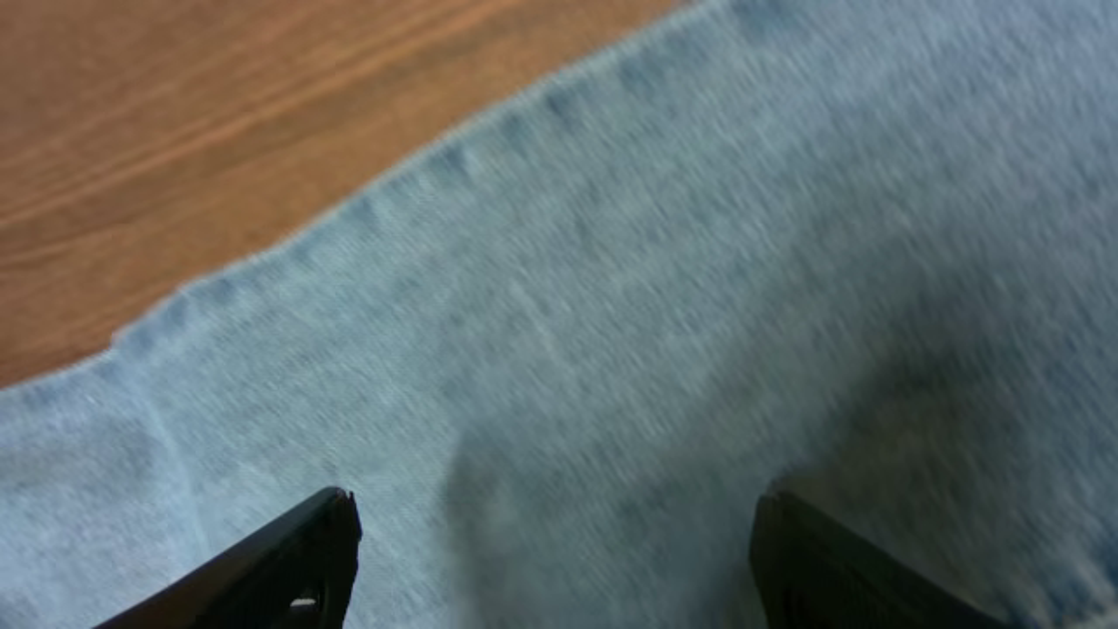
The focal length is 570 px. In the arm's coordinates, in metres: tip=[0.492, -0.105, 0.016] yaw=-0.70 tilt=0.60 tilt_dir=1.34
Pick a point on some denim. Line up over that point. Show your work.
Denim: pixel (731, 276)
Going straight down, the gripper lands at: (588, 491)
Offset right in the picture ~ 0.029 m
Offset up in the picture ~ 0.044 m
Picture right, in the arm's axes = (cos(yaw), sin(yaw)) = (cos(-0.70), sin(-0.70)) = (0.765, -0.644)
Picture up, in the arm's axes = (-sin(yaw), cos(yaw)) = (0.644, 0.765)
Move = offset right * picture right + offset up * picture up = 0.029 * (0.765, -0.644) + 0.044 * (0.644, 0.765) = (0.051, 0.015) m
Target = tip + move = (0.492, -0.105) + (0.051, 0.015) = (0.543, -0.090) m
Distance to move = sqrt(0.051**2 + 0.015**2) = 0.053 m
Lined up already (within 0.02 m)? 0.053 >= 0.02, so no
